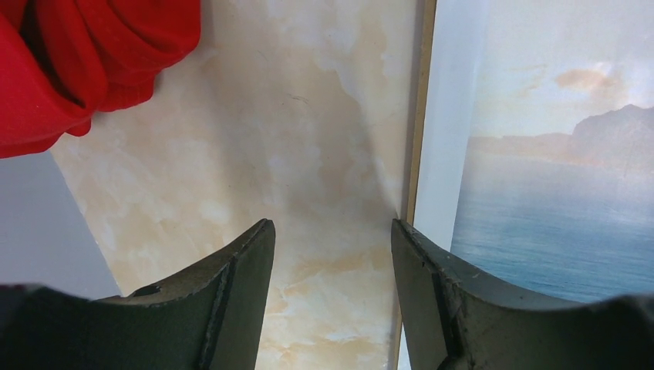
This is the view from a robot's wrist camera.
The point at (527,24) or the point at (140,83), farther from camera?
the point at (140,83)

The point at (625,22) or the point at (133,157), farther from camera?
the point at (133,157)

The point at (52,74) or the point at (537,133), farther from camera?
the point at (537,133)

